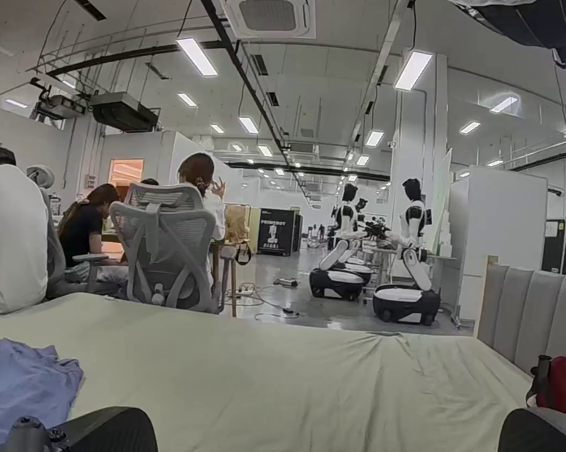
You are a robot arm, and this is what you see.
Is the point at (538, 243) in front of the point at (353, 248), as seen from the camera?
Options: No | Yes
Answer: Yes
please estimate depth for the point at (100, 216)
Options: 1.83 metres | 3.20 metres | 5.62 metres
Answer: 1.83 metres
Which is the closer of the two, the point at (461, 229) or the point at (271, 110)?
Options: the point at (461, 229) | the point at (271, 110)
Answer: the point at (461, 229)
